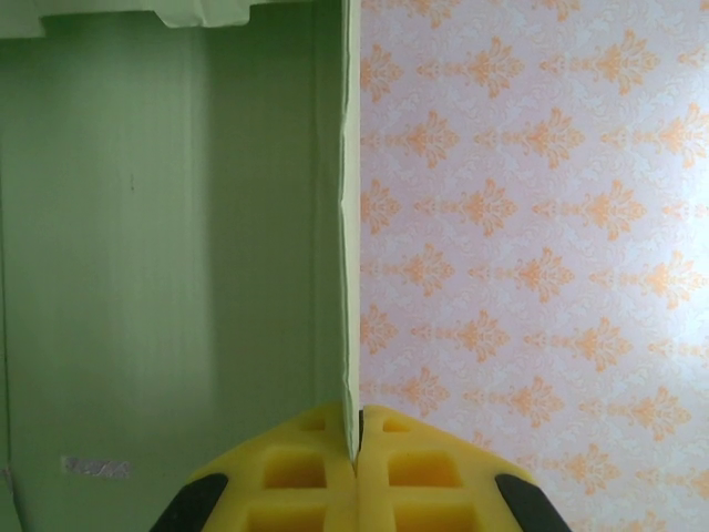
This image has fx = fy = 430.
Relative to the camera, the point at (408,18) sits at a depth of 45.4cm.
Looking through the camera, the point at (579,224) is about 44.8cm away.
The depth at the point at (589,114) is 43.2cm.
The distance between the camera and the point at (592,305) comes out to 45.6cm.
The picture puts the point at (471,412) at a depth of 49.8cm.
The point at (668,37) has a depth from the camera of 41.0cm.
